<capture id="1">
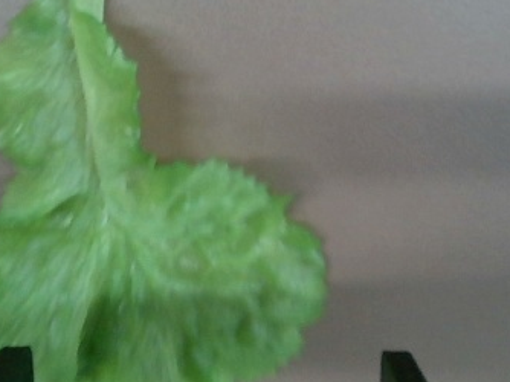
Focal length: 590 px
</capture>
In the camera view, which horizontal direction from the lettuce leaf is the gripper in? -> right
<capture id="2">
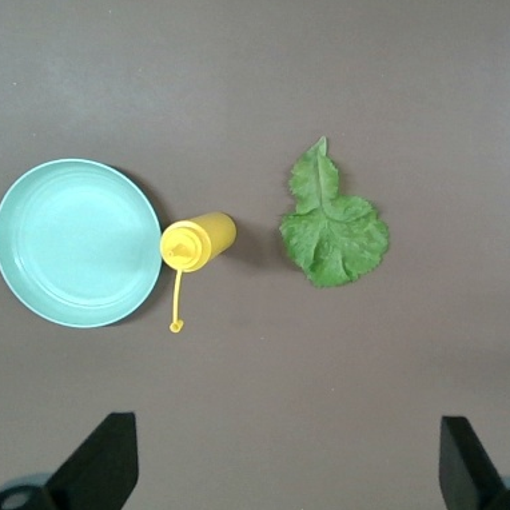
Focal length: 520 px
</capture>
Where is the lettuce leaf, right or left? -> right
